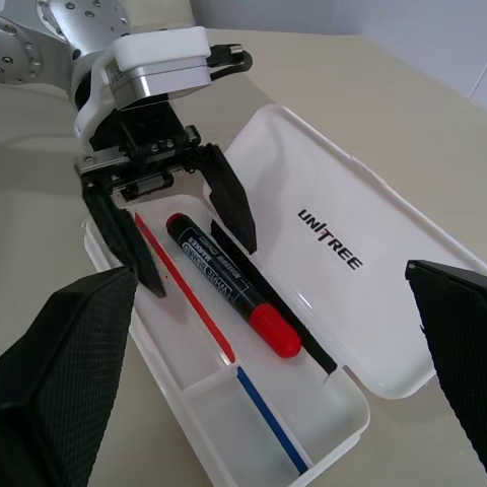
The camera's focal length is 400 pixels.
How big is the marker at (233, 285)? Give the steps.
Actual size ≈ 12.6 cm
Opposite edges: (171, 218), (296, 354)
Apparent size = √((296 - 171)² + (354 - 218)²) = 185 px
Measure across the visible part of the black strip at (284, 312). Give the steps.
Actual size ≈ 13.3 cm
Opposite edges: (211, 225), (333, 371)
Apparent size = √((333 - 211)² + (371 - 225)²) = 190 px
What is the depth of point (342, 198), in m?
0.26
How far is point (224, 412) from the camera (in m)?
0.20
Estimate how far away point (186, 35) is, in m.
0.18
